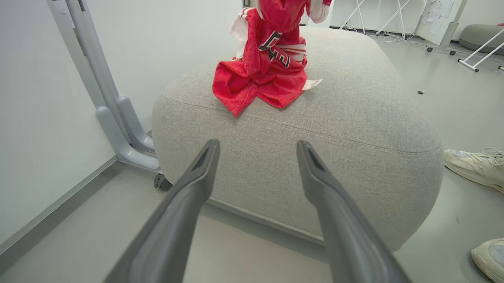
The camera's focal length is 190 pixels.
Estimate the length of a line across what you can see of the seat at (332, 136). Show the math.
Real span ≈ 48.2 cm
Opposite edges: (175, 80), (442, 176)
Span in pixels = √((442 - 175)² + (176 - 80)²) = 284 px
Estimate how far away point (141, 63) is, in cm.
58.7
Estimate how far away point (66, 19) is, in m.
0.39
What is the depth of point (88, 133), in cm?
48.5
